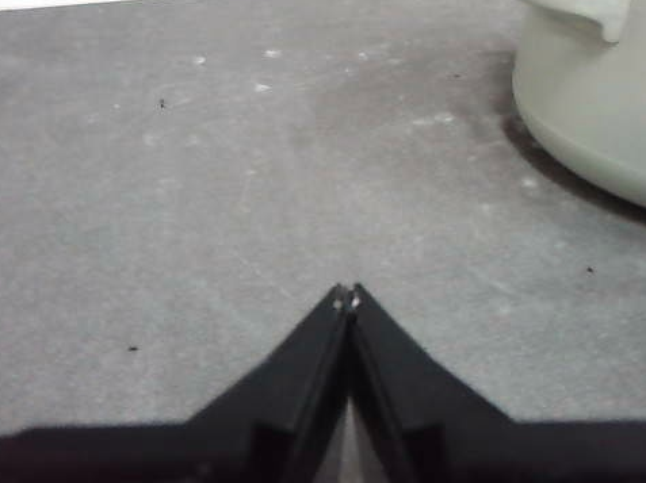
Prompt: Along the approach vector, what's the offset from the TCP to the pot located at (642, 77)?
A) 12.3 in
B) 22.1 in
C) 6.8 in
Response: C)

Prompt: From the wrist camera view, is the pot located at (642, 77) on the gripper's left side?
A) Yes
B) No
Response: B)

